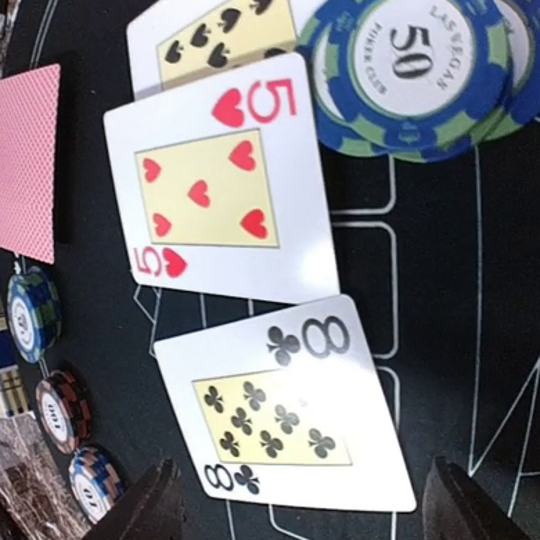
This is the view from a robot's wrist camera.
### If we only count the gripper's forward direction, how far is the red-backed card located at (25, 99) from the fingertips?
Approx. 5.5 in

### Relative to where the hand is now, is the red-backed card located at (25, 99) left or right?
Left

